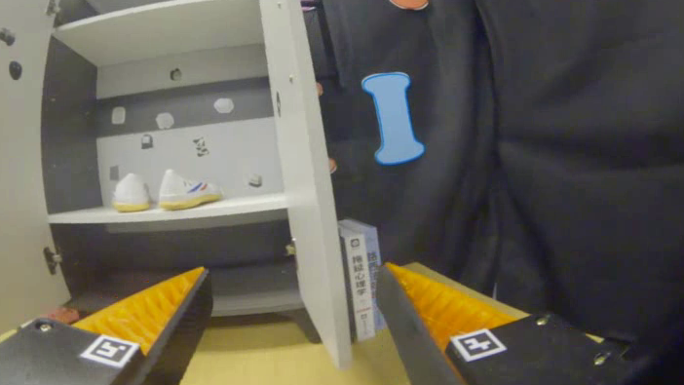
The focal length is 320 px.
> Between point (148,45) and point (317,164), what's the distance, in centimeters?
About 67.5 cm.
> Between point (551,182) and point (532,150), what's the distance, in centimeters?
About 13.9 cm.
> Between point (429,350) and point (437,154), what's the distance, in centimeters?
About 93.9 cm.
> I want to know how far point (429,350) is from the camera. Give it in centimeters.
About 8.7 cm from the camera.
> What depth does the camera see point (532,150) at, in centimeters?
The camera is 90.4 cm from point (532,150).
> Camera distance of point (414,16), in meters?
About 0.915 m.
